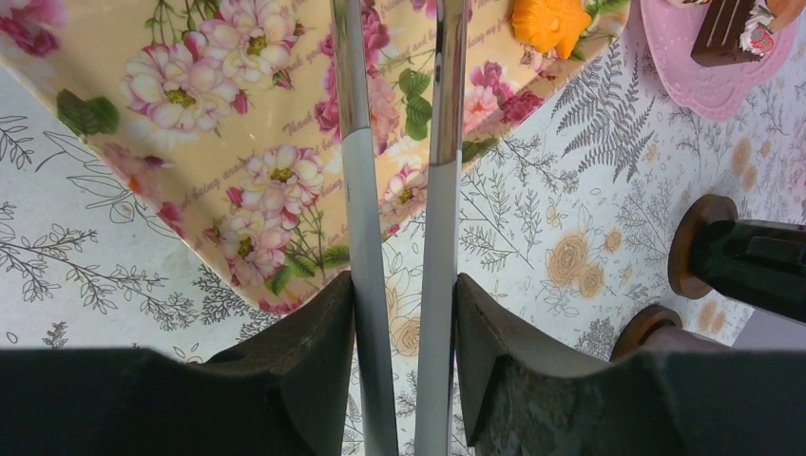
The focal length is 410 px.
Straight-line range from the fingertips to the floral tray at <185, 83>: 12.0cm.
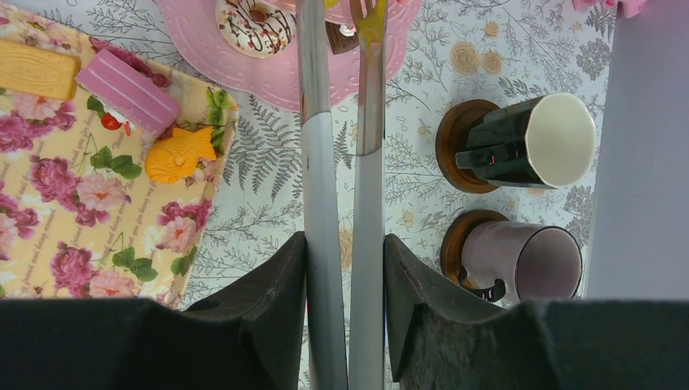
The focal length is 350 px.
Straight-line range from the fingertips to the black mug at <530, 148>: 21.7cm.
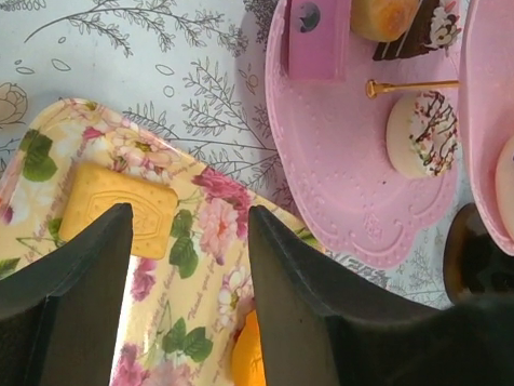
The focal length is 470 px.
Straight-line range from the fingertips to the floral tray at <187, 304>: 12.0cm.
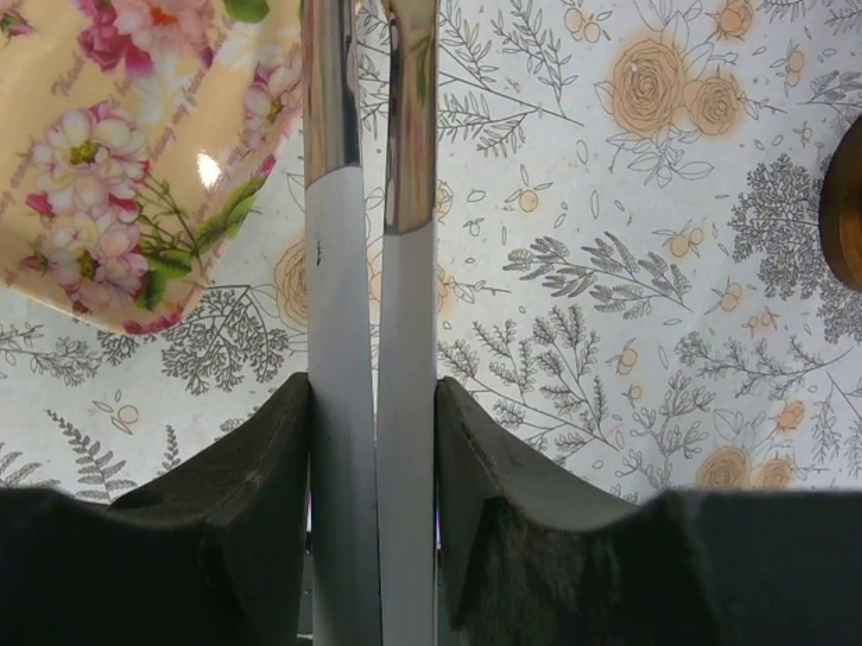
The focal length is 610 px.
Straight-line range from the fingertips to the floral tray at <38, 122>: 14.8cm.
